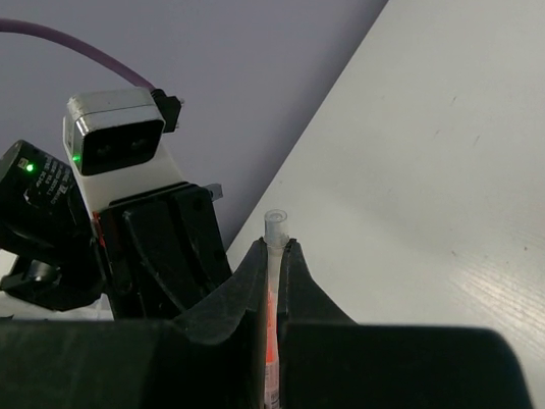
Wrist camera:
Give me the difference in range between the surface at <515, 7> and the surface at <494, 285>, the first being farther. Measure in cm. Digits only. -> 13.4
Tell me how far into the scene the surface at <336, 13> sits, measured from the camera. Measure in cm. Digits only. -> 81.0
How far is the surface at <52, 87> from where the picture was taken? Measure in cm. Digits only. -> 64.7
